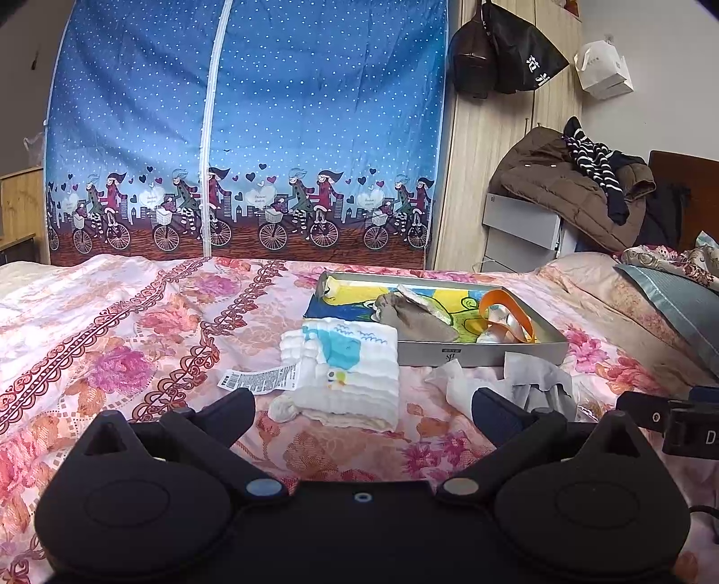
Prompt: How much depth separates the folded white muslin cloth at pixel column 351, row 369 from the spot at column 531, row 157?
Response: About 30.8 in

Prompt: How much depth separates the spot at column 177, row 314 from the spot at column 268, row 196?
Response: About 22.9 in

Prompt: How much depth separates the spot at column 404, row 362 from the spot at column 280, row 232?
Response: About 27.3 in

Prompt: How much depth separates the spot at column 427, row 561 from the spot at column 191, row 97?
Response: About 30.1 in

Prompt: Tell me how far it is between the folded white muslin cloth at pixel column 351, row 369 and the spot at column 177, row 314.
Response: About 11.2 in

Prompt: how far between the spot at column 191, row 97 and the spot at column 268, row 196
Response: About 17.4 in

